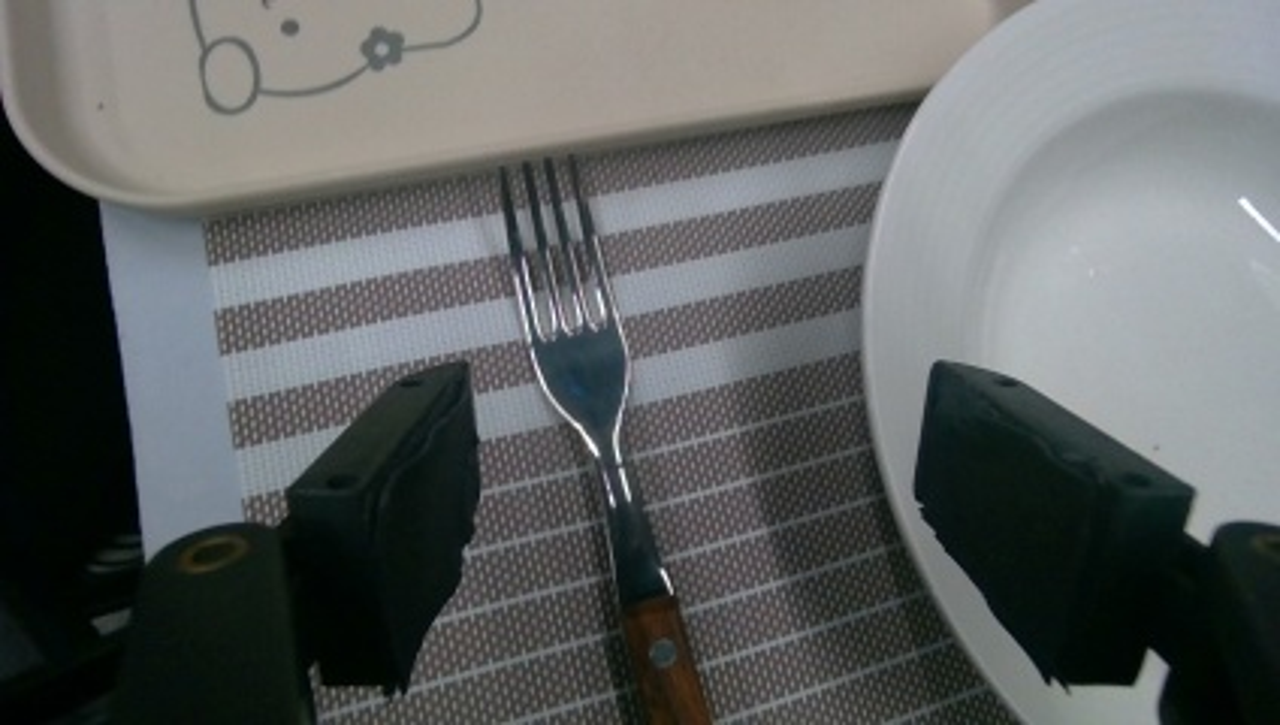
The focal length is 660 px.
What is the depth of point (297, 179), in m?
0.156
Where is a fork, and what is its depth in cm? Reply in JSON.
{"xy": [572, 324], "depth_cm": 16.5}
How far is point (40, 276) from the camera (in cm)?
16.0
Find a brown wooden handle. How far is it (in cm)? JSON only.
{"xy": [659, 650], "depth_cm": 14.4}
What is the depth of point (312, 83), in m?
0.168
